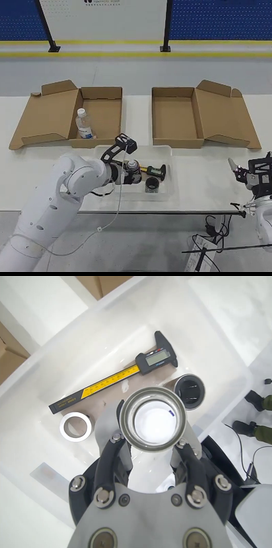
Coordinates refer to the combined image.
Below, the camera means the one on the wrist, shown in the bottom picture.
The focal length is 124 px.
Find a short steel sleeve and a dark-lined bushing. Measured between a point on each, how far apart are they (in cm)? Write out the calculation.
Short steel sleeve: pixel (124, 423), depth ≈ 9.3 cm
Dark-lined bushing: pixel (189, 395), depth ≈ 18.9 cm
Difference across the image ≈ 8.3 cm
Depth difference = 18.9 - 9.3 = 9.6 cm
Straight-line distance = √(difference across the image² + depth difference²) = √(8.3² + 9.6²) = 12.7 cm
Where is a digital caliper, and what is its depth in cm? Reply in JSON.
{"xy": [115, 376], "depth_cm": 21.1}
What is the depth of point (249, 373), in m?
0.164
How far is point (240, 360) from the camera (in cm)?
15.9
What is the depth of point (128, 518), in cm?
5.3
